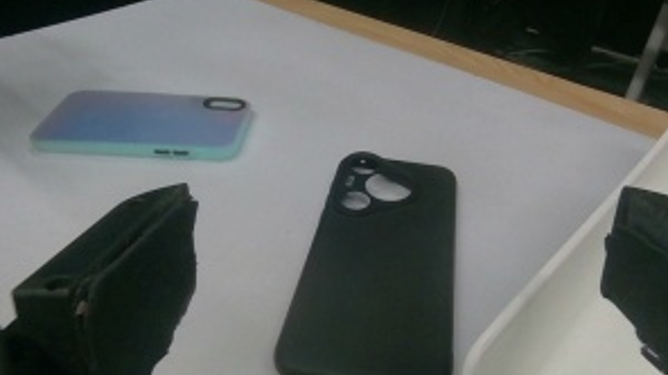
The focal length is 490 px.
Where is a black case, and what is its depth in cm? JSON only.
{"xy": [375, 278], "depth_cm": 24.7}
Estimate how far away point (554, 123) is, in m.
0.391
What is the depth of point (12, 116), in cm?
37.9
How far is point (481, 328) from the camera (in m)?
0.236
